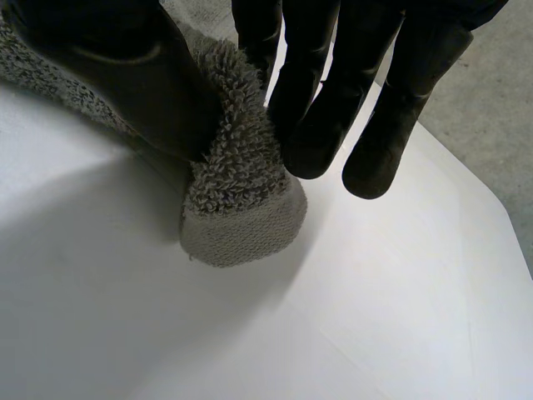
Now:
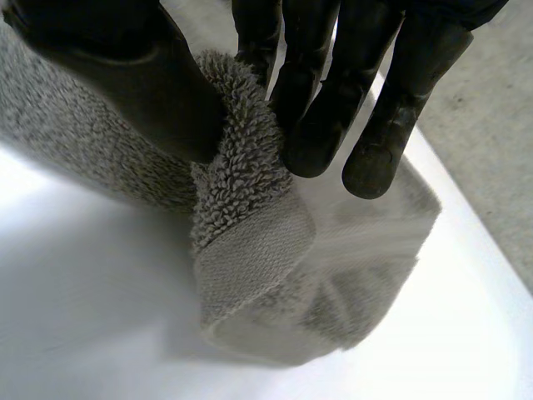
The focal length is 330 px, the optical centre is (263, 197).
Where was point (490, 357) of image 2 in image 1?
[433, 195]
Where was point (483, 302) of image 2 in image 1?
[418, 158]
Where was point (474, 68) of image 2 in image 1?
out of view
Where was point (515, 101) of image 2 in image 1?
out of view
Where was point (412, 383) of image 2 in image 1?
[366, 209]
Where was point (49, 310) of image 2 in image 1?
out of view
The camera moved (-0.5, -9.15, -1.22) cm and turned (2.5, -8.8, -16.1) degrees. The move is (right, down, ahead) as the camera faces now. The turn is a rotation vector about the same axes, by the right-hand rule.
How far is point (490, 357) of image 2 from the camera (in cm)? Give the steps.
Same point in image 1: (433, 195)
Lens distortion: small
Corrected for the turn = (433, 195) rotated by (-2.5, 8.8, 16.1) degrees = (494, 269)
Parallax in y = 269 - 357 = -88 px
Pixels from centre = 269 - 197 = 72 px
Depth = (focal length * move down - pixels from centre * move ahead) / parallax = (330 * (-9.15) - 72 * (-1.22)) / (-88) = (-3019.5 - (-87.84)) / (-88) = -2931.66 / (-88) = 33.3 cm
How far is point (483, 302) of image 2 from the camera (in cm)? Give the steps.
Same point in image 1: (418, 158)
Lens distortion: small
Corrected for the turn = (418, 158) rotated by (-2.5, 8.8, 16.1) degrees = (488, 225)
Parallax in y = 225 - 302 = -77 px
Pixels from centre = 225 - 197 = 28 px
Depth = (focal length * move down - pixels from centre * move ahead) / parallax = (330 * (-9.15) - 28 * (-1.22)) / (-77) = (-3019.5 - (-34.16)) / (-77) = -2985.34 / (-77) = 38.8 cm
